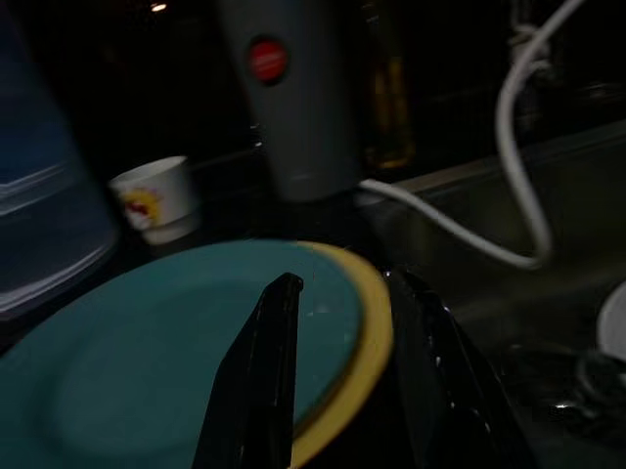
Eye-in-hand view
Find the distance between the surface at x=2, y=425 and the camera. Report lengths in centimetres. It's 19.4 cm away.
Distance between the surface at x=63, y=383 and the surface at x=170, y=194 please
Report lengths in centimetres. About 23.6 cm.
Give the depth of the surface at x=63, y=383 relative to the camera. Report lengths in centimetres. The surface at x=63, y=383 sits about 22.9 cm away.
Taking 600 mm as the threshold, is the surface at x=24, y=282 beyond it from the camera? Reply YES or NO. NO
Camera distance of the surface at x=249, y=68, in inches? Approximately 15.6 in.
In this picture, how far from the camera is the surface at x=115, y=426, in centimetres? Its depth is about 19.3 cm.
